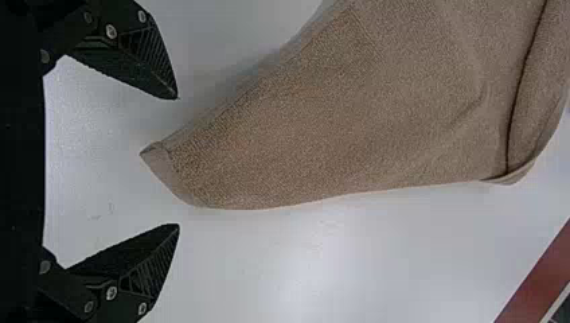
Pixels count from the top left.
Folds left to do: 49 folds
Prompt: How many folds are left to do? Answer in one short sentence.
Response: There are 49 folds left to do.

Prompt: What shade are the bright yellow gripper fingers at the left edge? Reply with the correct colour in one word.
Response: Black

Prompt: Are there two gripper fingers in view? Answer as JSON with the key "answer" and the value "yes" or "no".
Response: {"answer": "yes"}

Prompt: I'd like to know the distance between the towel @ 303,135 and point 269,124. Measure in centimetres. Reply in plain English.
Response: ~3.1 centimeters

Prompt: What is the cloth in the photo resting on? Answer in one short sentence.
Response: The cloth is resting on a white surface.

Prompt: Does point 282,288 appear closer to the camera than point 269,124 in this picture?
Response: no

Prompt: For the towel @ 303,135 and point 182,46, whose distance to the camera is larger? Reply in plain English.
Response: The towel @ 303,135.

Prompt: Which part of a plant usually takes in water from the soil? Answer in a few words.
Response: The roots

